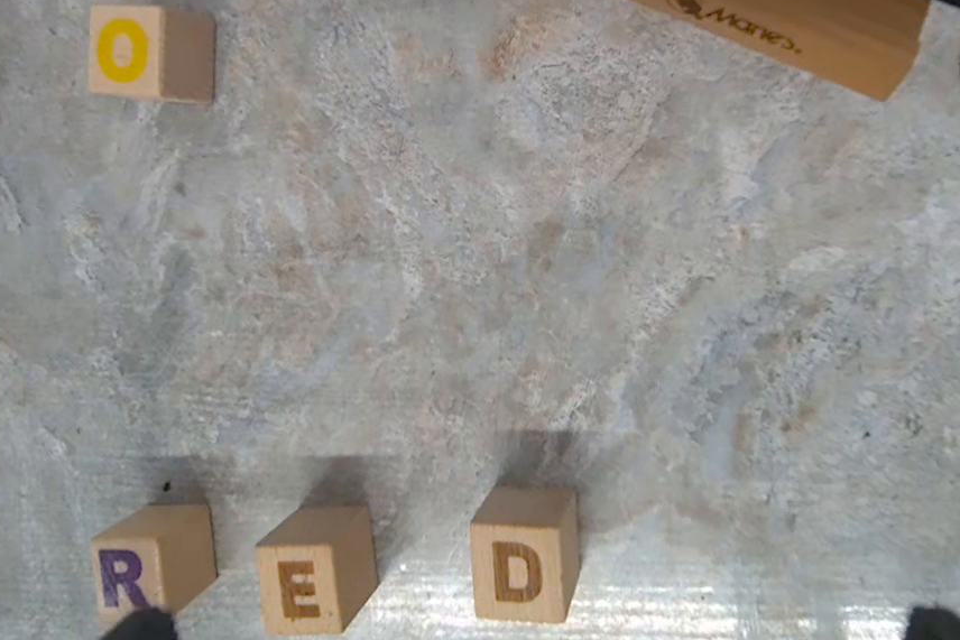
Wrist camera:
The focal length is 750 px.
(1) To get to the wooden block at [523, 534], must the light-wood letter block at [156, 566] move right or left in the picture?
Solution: Right
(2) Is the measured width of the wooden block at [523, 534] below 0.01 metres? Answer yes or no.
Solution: No
